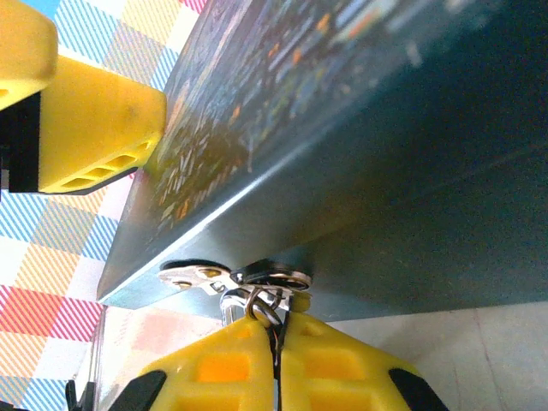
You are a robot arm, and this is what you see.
Calculate the distance from the spot at pixel [375, 373] to the metal latch at [198, 276]. Use m. A rough figure will do. Number only.
0.05

From the camera's point of view, is the spot at pixel [192, 388] or the spot at [277, 337] farther away?
spot at [277, 337]

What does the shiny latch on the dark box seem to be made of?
Silvery metal

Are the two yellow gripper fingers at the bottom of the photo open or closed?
Closed

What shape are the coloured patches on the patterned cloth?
Squares

